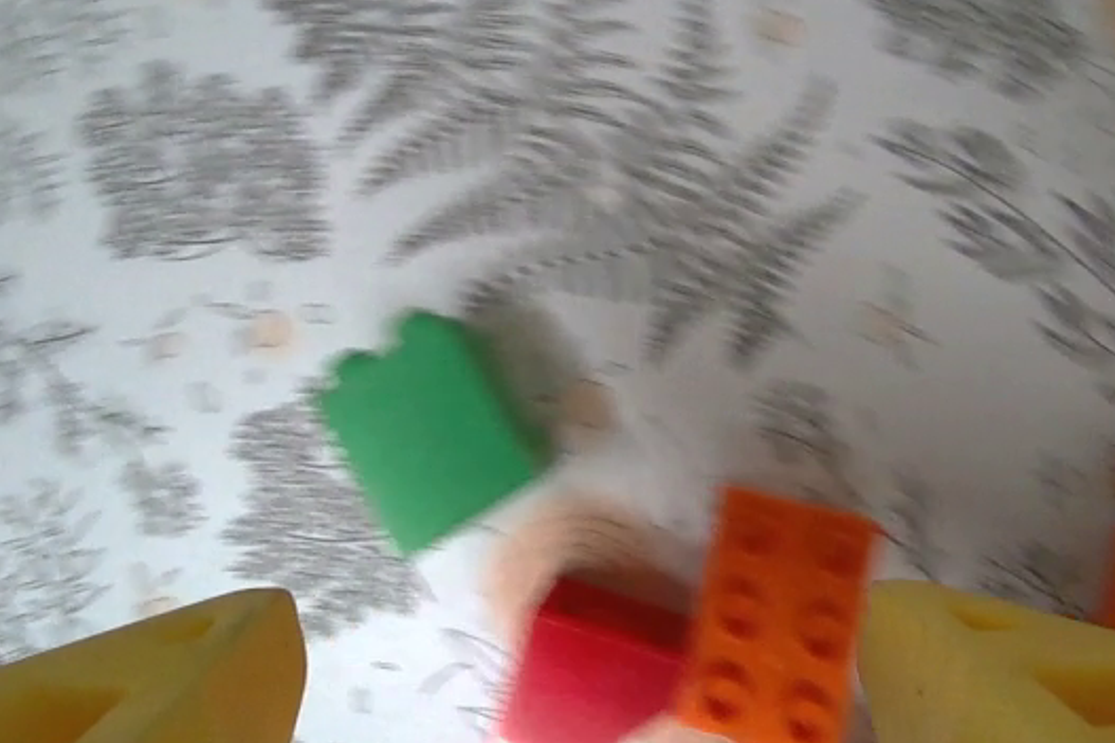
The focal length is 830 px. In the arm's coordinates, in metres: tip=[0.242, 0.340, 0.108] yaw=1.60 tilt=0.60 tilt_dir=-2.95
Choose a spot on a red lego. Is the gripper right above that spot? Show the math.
Red lego: at (591, 672)
Where the gripper would land: (626, 531)
Offset right in the image ≈ -0.006 m
Offset up in the image ≈ -0.023 m
Image right, in the arm's axes = (cos(yaw), sin(yaw)) = (cos(1.60), sin(1.60)) = (-0.029, 1.000)
Image up, in the arm's axes = (-sin(yaw), cos(yaw)) = (-1.000, -0.029)
Move = offset right × image right + offset up × image up = -0.006 × (-0.029, 1.000) + (-0.023) × (-1.000, -0.029) = (0.023, -0.005) m
New position = tip + move = (0.242, 0.340) + (0.023, -0.005) = (0.265, 0.335) m
Distance to move = √(0.023² + (-0.005)²) = 0.024 m
Lined up (within 0.02 m)? 0.024 ≥ 0.02, so no
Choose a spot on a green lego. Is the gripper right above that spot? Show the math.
Green lego: at (430, 430)
Where the gripper would land: (626, 531)
Offset right in the image ≈ -0.036 m
Offset up in the image ≈ 0.023 m
Image right, in the arm's axes = (cos(yaw), sin(yaw)) = (cos(1.60), sin(1.60)) = (-0.029, 1.000)
Image up, in the arm's axes = (-sin(yaw), cos(yaw)) = (-1.000, -0.029)
Move = offset right × image right + offset up × image up = -0.036 × (-0.029, 1.000) + 0.023 × (-1.000, -0.029) = (-0.022, -0.037) m
New position = tip + move = (0.242, 0.340) + (-0.022, -0.037) = (0.220, 0.303) m
Distance to move = √((-0.022)² + (-0.037)²) = 0.043 m
Lined up (within 0.02 m)? 0.043 ≥ 0.02, so no
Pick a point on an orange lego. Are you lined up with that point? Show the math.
Orange lego: at (781, 617)
Where the gripper would land: (626, 531)
Offset right in the image ≈ 0.031 m
Offset up in the image ≈ -0.015 m
Image right, in the arm's axes = (cos(yaw), sin(yaw)) = (cos(1.60), sin(1.60)) = (-0.029, 1.000)
Image up, in the arm's axes = (-sin(yaw), cos(yaw)) = (-1.000, -0.029)
Move = offset right × image right + offset up × image up = 0.031 × (-0.029, 1.000) + (-0.015) × (-1.000, -0.029) = (0.014, 0.031) m
New position = tip + move = (0.242, 0.340) + (0.014, 0.031) = (0.256, 0.371) m
Distance to move = √(0.014² + 0.031²) = 0.034 m
Lined up (within 0.02 m)? 0.034 ≥ 0.02, so no
